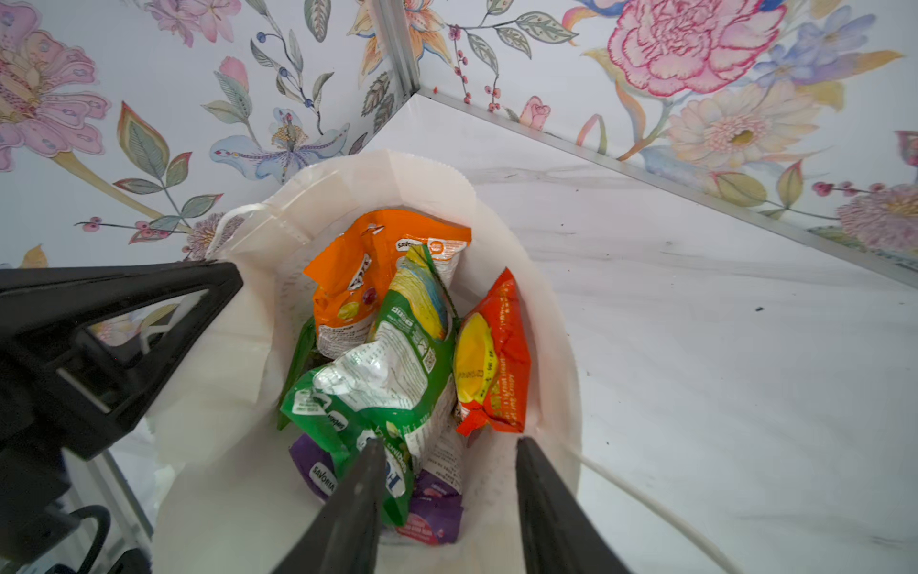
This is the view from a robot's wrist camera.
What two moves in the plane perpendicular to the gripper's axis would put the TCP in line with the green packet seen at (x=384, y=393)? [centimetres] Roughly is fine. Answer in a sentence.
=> The in-plane displacement from the gripper axis to the green packet seen at (x=384, y=393) amounts to 4cm left and 5cm down.
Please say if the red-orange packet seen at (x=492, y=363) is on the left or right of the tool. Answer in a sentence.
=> The red-orange packet seen at (x=492, y=363) is positioned to the gripper's right.
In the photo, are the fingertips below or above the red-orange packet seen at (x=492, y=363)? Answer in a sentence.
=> The fingertips appear below the red-orange packet seen at (x=492, y=363) in the photo.
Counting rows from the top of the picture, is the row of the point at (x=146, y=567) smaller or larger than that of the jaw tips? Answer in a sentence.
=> The row number is larger for the point at (x=146, y=567).
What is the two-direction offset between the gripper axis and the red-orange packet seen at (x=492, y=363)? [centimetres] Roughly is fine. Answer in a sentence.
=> The sideways and vertical offset from the gripper's axis to the red-orange packet seen at (x=492, y=363) is 3cm right and 4cm down.
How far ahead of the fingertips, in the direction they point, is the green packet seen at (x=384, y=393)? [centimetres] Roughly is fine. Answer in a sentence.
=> Along the tool axis, the green packet seen at (x=384, y=393) sits beyond the tool tip by 7cm.
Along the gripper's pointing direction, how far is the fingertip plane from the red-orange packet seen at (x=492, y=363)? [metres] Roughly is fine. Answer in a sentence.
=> Along the tool axis, the red-orange packet seen at (x=492, y=363) sits beyond the tool tip by 0.09m.
